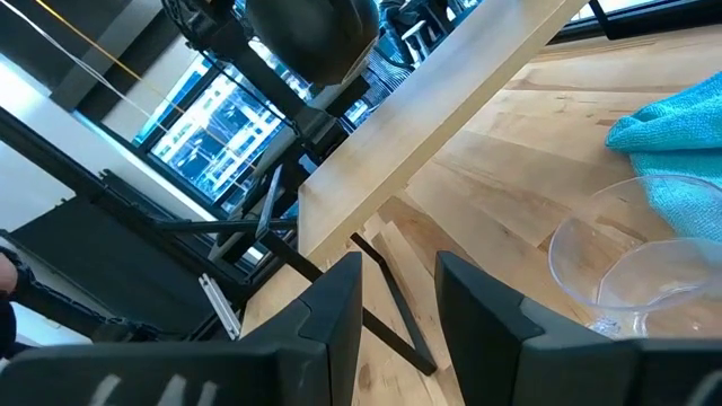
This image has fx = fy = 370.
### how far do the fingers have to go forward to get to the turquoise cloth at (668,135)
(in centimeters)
16.1 centimeters.

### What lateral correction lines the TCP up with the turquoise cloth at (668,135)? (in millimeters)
201 millimeters to the right.

